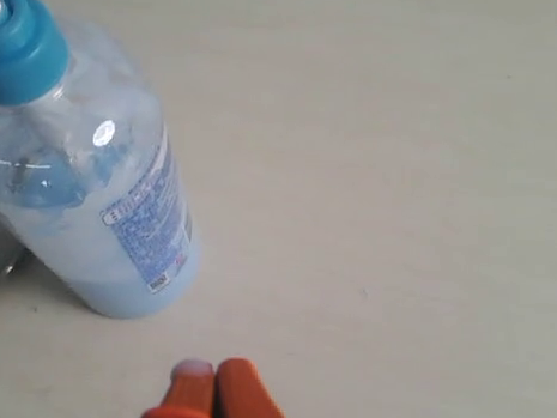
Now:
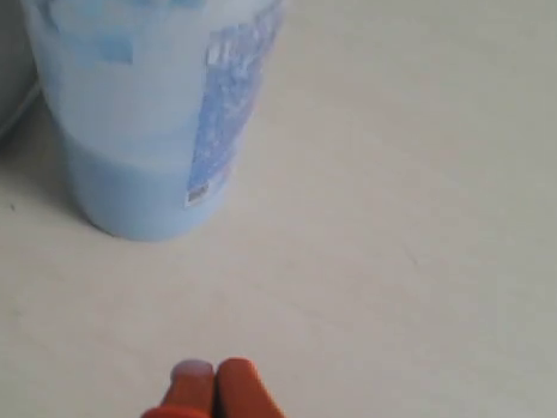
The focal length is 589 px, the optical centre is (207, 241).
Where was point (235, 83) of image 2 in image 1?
[140, 222]
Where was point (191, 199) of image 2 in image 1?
[154, 287]
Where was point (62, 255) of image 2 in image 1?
[78, 341]
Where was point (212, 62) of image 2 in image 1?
[110, 222]
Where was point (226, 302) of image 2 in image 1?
[209, 355]
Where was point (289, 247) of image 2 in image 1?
[254, 299]
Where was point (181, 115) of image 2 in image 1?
[109, 251]
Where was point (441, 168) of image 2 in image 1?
[378, 204]
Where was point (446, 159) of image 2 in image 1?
[381, 195]
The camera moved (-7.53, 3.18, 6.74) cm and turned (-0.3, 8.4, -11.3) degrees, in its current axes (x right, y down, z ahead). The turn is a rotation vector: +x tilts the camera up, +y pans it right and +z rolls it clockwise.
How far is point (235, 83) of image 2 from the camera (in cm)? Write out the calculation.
Match in image 1: (140, 222)
Lens distortion: small
With the camera's turn undone = (140, 222) rotated by (0.3, -8.4, 11.3) degrees = (56, 197)
Shift in x = 56 − 235 = -179 px
Pixels from centre = 56 − 207 = -151 px
Depth = (focal length × move right − pixels from centre × move ahead) ÷ shift = (589 × (-7.53) − (-151) × 6.74) ÷ (-179) = (-4435.17 − (-1017.74)) ÷ (-179) = -3417.43 ÷ (-179) = 19.1 cm
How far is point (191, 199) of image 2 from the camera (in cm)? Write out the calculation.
Match in image 1: (154, 287)
Lens distortion: small
With the camera's turn undone = (154, 287) rotated by (0.3, -8.4, 11.3) degrees = (58, 265)
Shift in x = 58 − 191 = -133 px
Pixels from centre = 58 − 207 = -149 px
Depth = (focal length × move right − pixels from centre × move ahead) ÷ shift = (589 × (-7.53) − (-149) × 6.74) ÷ (-133) = (-4435.17 − (-1004.26)) ÷ (-133) = -3430.91 ÷ (-133) = 25.8 cm
